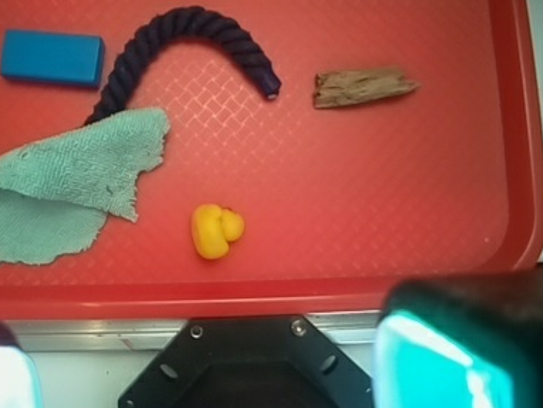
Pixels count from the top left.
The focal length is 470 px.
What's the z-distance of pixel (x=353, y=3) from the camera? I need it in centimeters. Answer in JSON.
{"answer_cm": 32.0}
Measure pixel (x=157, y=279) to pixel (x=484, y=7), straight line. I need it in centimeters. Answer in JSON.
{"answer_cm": 29.2}
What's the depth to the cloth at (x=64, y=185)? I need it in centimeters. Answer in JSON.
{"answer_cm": 27.8}
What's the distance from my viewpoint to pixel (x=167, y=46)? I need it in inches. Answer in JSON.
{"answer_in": 11.8}
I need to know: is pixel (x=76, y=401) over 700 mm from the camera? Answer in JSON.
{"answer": false}
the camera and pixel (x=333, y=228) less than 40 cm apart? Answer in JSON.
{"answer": true}
